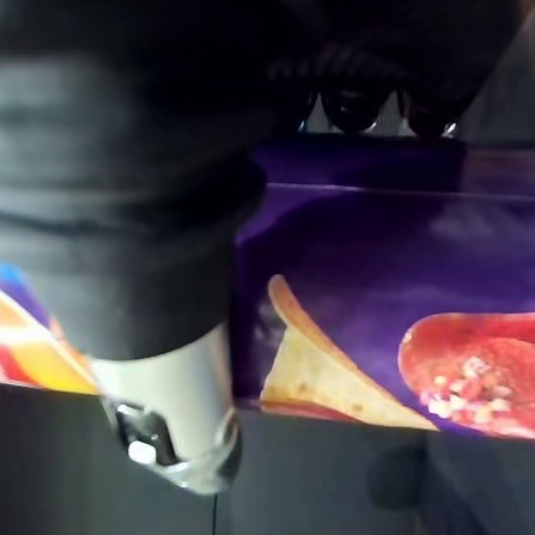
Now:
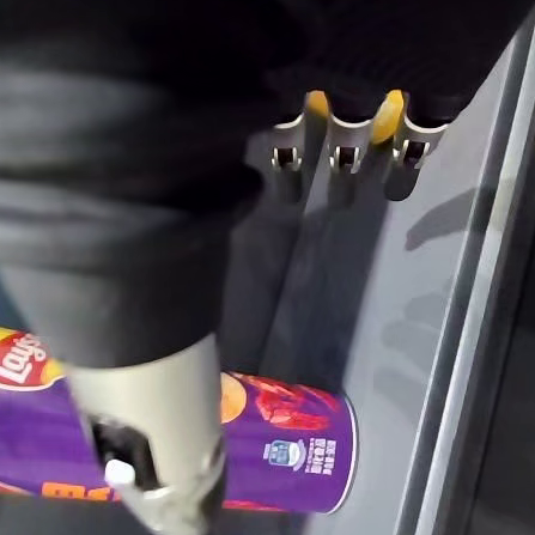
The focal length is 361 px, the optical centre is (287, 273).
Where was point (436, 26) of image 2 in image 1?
on the gripper
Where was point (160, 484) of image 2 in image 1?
on the gripper
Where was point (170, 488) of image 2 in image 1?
on the gripper
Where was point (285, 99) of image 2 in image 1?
on the gripper
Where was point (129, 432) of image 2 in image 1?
on the gripper
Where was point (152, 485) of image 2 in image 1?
on the gripper
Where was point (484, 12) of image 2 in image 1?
on the gripper
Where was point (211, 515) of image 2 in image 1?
on the gripper
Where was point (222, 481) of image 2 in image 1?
on the gripper
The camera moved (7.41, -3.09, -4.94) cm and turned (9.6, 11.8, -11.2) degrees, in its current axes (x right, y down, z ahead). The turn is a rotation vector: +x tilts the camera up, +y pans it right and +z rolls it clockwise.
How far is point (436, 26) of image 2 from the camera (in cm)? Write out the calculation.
Match in image 1: it moves with the camera, so can't triangulate
Depth by eye: about 6.1 cm
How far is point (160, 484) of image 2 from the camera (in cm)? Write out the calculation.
Match in image 1: it moves with the camera, so can't triangulate
Depth by eye: about 7.6 cm
